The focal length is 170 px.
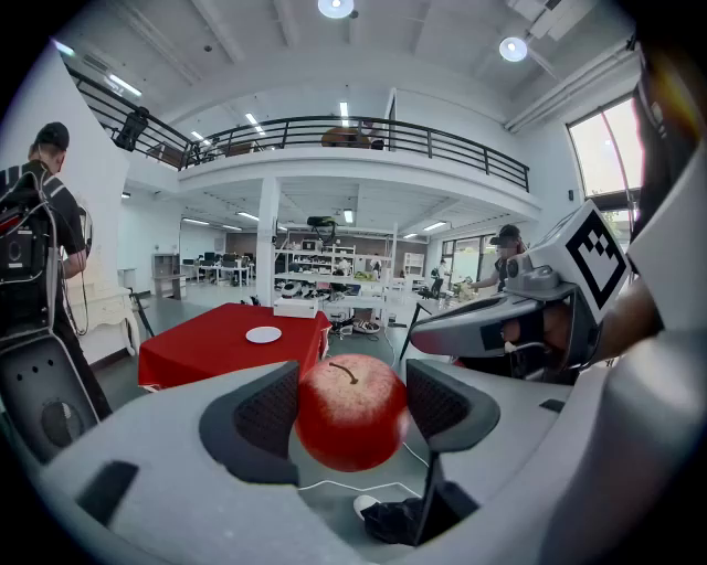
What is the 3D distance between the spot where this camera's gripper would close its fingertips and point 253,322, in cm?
88.8

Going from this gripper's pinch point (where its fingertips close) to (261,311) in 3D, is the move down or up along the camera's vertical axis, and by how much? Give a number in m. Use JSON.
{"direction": "down", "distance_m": 0.141}

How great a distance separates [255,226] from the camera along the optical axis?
604.6cm

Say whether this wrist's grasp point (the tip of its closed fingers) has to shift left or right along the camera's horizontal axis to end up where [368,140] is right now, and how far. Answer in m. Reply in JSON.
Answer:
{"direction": "right", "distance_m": 0.247}

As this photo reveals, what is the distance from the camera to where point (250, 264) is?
622.3 centimetres

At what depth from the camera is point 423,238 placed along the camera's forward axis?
5.983 meters

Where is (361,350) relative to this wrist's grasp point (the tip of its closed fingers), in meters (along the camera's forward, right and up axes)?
(1.865, 0.089, -0.808)

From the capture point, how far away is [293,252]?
8.405 feet

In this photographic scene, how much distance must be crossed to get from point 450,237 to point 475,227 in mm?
1199

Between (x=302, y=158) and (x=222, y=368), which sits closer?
(x=222, y=368)

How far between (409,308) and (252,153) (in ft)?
17.355

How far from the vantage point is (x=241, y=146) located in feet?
8.039

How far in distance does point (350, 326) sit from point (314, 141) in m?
3.147

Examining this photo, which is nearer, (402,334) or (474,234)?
(402,334)

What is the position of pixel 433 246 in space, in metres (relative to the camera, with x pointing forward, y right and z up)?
(5.879, 2.995, 1.293)

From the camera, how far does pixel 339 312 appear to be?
281.2 centimetres

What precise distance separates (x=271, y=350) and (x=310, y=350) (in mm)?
155

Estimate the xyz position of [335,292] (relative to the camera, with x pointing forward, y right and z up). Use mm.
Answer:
(2861, -322, -209)

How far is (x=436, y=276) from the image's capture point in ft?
16.954

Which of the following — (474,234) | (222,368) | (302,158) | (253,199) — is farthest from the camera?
(474,234)

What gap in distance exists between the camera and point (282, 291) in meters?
2.800

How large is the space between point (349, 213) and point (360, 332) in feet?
9.695

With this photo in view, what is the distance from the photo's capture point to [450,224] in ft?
13.743

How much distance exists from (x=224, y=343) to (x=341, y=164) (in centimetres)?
271.0

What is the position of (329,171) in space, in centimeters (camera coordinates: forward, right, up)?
(230.6, -37.4, 169.6)

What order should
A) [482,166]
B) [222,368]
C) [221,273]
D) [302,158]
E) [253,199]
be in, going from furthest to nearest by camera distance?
1. [221,273]
2. [253,199]
3. [482,166]
4. [302,158]
5. [222,368]
